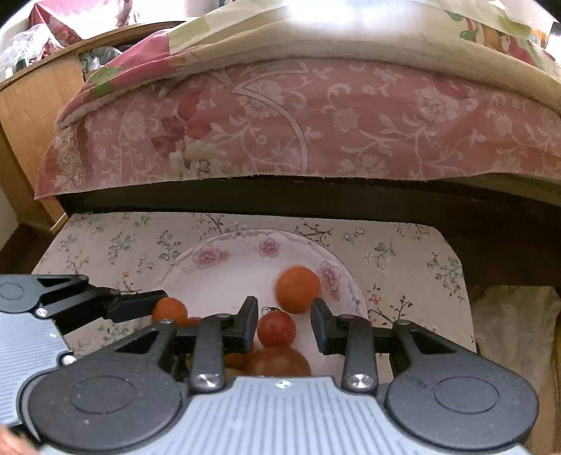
Q1. How much more distant from the viewpoint is pixel column 83, row 99 than pixel column 77, row 287? No need to be exact.
A1. 4 inches

Q2. ok so pixel column 353, row 350 and pixel column 399, row 94, which one is further away from the camera in this shot
A2. pixel column 399, row 94

Q3. Camera-wise, pixel column 443, row 95 or pixel column 437, row 415, which is closer?
A3. pixel column 437, row 415

Q4. Depth of pixel column 243, row 308 from the viewer? No need to be exact.
A4. 5 inches

